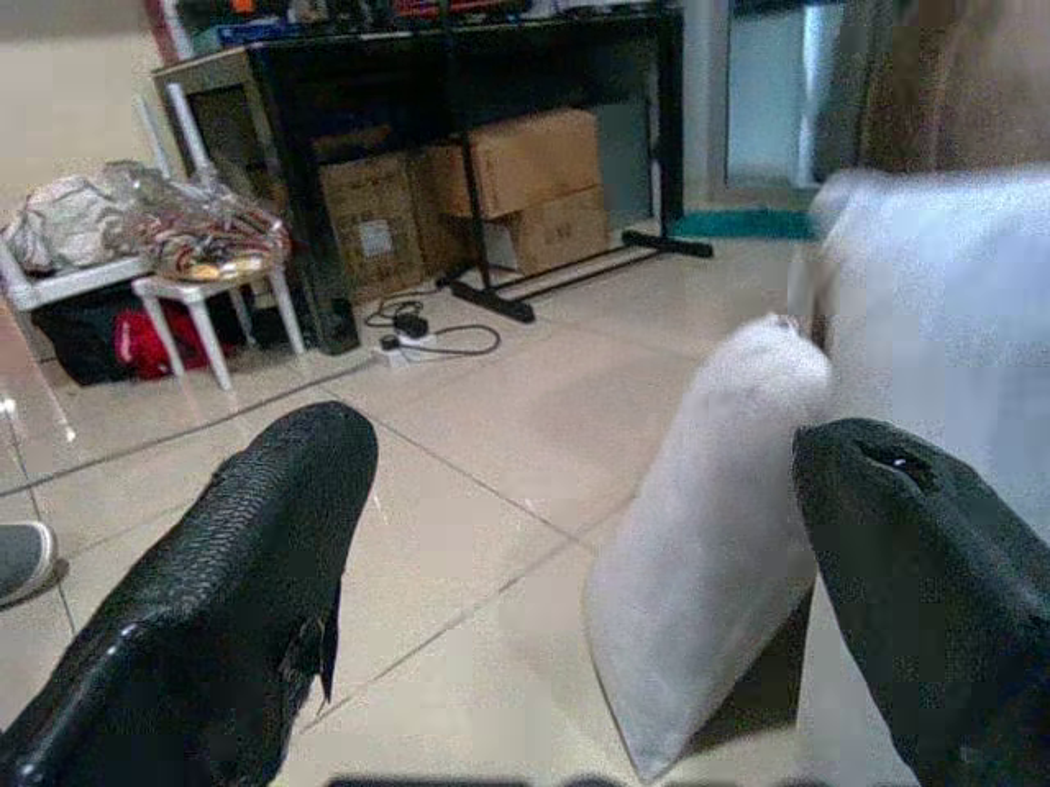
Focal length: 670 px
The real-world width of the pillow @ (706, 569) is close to 18.4 cm.
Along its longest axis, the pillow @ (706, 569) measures 39.1 cm.
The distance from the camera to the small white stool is 146.4 cm.
